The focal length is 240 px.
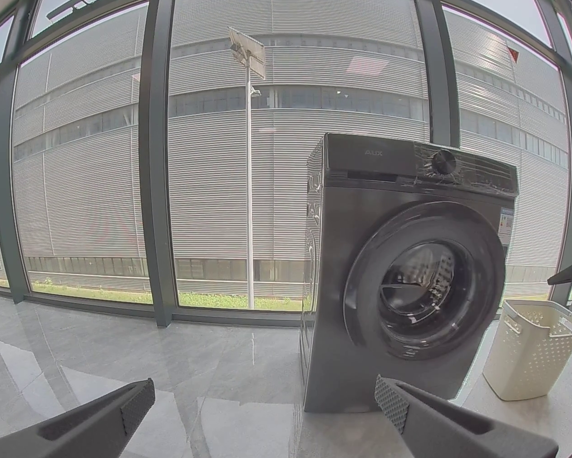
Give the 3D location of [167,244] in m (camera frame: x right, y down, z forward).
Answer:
(-0.636, 0.073, 1.175)

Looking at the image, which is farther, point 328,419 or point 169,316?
point 169,316

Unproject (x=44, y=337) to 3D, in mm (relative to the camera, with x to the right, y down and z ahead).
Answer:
(-1345, 562, 815)

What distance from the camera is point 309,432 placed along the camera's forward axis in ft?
1.856

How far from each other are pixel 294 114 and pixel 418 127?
658 millimetres

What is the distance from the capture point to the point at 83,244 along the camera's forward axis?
3.900ft

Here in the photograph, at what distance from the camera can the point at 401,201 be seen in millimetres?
536

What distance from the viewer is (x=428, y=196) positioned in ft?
1.749

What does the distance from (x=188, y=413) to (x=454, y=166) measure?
3.473ft

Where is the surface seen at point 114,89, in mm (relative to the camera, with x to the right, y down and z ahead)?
(-944, -844, 1060)

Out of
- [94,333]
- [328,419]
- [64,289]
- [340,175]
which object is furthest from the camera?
[64,289]

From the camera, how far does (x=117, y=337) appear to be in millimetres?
957

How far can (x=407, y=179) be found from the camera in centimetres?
52.3

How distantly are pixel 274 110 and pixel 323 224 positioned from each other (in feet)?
2.739

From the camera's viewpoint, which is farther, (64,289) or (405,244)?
(64,289)

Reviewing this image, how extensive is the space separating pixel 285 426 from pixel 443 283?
0.658 meters

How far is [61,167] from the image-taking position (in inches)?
43.74

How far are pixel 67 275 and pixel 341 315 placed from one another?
1.793 m

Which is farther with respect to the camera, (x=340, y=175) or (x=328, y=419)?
(x=328, y=419)

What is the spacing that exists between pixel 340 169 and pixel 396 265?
294mm

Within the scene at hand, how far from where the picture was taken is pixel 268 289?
1255 mm

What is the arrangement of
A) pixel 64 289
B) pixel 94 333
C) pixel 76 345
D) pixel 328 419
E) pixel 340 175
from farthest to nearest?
pixel 64 289 > pixel 94 333 > pixel 76 345 > pixel 328 419 > pixel 340 175

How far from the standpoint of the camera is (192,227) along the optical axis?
3.954ft
